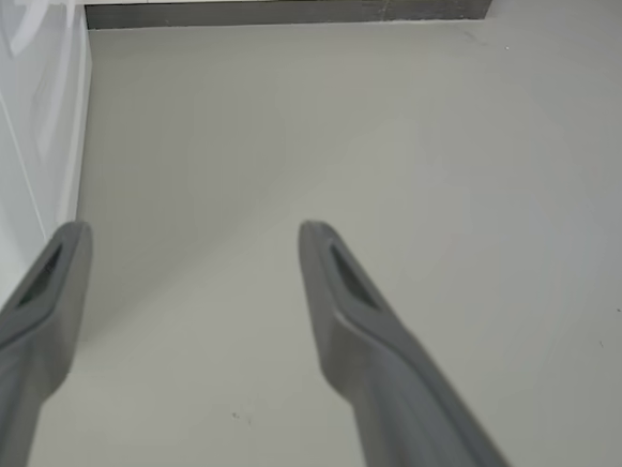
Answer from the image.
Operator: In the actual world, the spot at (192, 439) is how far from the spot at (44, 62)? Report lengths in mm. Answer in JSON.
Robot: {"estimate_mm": 370}
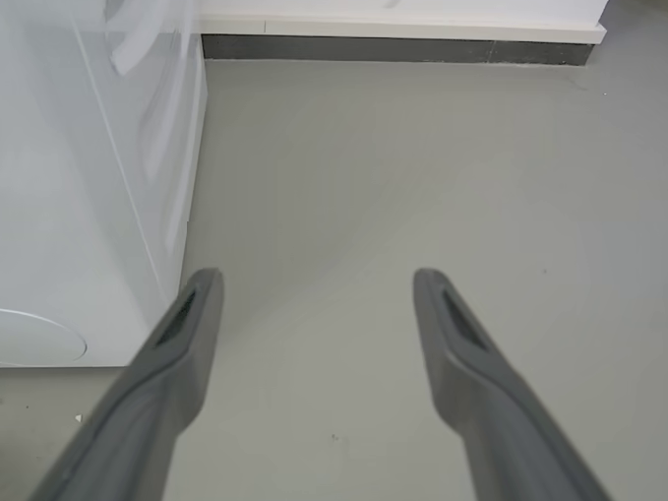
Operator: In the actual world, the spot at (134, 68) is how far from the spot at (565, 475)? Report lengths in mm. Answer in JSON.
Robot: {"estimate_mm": 401}
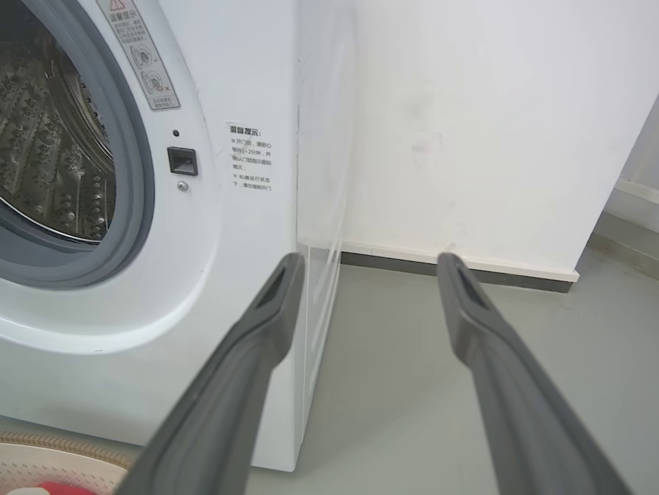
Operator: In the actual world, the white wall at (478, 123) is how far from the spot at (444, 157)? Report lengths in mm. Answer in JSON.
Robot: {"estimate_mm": 111}
